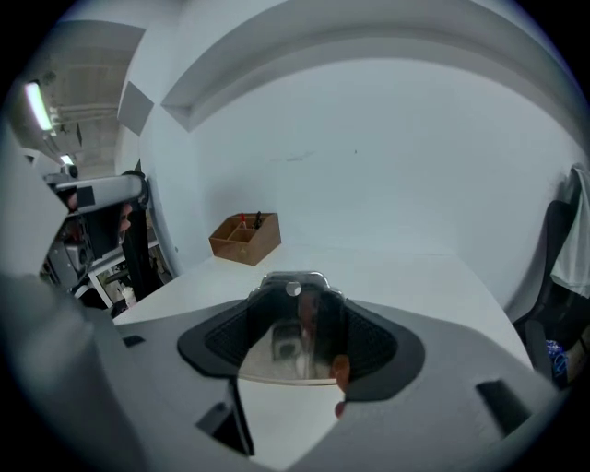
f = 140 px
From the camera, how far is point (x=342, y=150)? 32.4 cm.
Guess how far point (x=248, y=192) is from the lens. 49.4 cm.
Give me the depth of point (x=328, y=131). 31.8 cm.
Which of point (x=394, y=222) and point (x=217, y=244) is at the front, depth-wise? Point (x=394, y=222).
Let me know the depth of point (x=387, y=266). 32.2 cm.
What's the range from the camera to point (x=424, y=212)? 28.6 cm.
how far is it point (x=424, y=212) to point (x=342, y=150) 27.2 cm.
